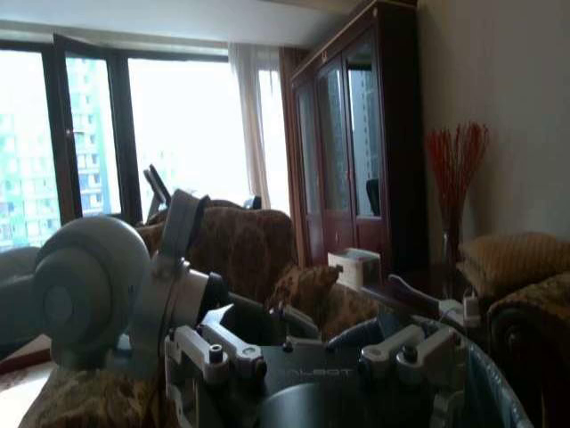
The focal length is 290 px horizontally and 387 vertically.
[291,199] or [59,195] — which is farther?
[291,199]

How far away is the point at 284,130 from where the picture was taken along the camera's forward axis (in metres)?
3.62

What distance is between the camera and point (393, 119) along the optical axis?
226.6cm

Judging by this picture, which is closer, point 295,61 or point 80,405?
point 80,405

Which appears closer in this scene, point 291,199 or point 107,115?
point 107,115

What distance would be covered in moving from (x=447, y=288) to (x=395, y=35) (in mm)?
1497

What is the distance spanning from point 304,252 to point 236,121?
145.5cm

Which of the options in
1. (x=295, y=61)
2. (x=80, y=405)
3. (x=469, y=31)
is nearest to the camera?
(x=80, y=405)

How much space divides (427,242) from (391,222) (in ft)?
1.40

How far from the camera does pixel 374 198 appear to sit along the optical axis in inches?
96.40

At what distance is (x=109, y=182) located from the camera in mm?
2924

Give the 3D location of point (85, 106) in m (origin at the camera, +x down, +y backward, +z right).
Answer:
(-0.817, -2.835, -2.018)

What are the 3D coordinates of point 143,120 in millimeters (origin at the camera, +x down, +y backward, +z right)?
(-771, -3080, -1555)

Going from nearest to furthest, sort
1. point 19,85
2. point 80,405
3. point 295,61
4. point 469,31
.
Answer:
point 80,405
point 469,31
point 19,85
point 295,61

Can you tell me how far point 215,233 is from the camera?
151.0cm

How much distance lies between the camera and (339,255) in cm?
237.1

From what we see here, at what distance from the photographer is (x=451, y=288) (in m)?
1.71

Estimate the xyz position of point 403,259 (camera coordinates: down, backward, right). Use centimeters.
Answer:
(25.9, -234.2, 92.1)

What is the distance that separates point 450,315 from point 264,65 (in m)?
2.95

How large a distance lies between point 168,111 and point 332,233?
2.05 metres

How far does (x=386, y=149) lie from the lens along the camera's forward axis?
2.25m

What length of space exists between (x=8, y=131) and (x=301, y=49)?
10.053 ft

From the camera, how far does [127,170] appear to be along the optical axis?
117.49 inches
